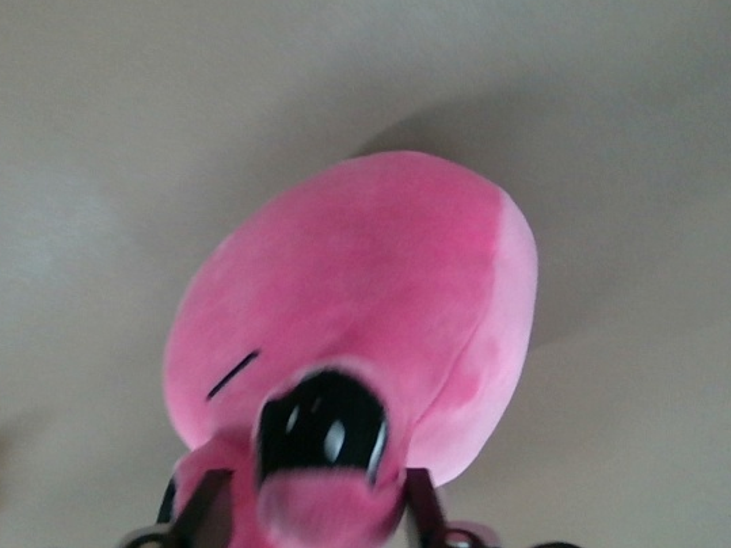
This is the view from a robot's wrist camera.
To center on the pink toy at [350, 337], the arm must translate right.
